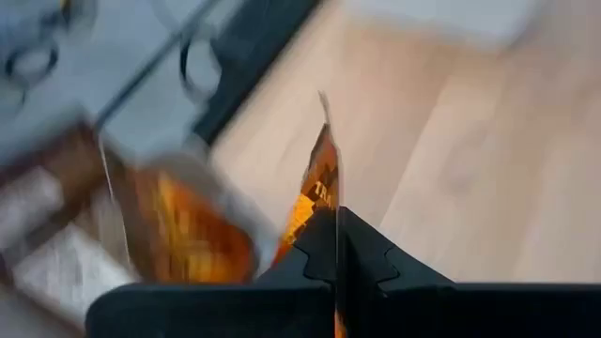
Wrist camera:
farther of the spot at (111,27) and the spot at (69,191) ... The spot at (111,27)
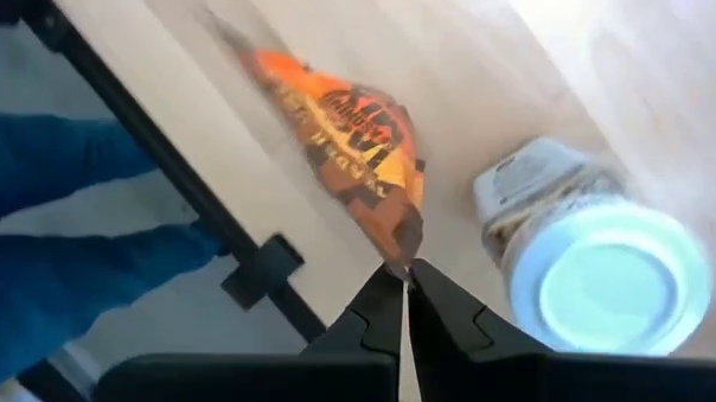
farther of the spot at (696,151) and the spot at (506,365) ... The spot at (696,151)
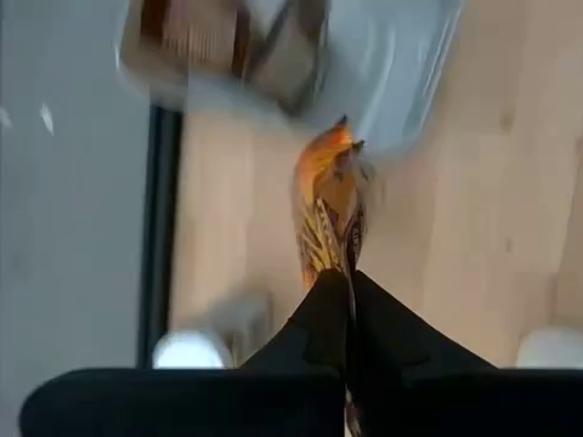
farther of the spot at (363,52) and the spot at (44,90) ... The spot at (44,90)
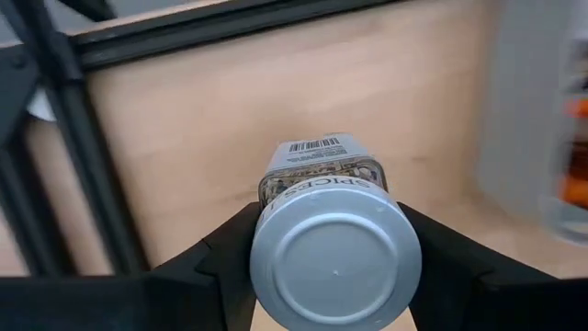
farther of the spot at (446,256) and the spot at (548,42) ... The spot at (548,42)
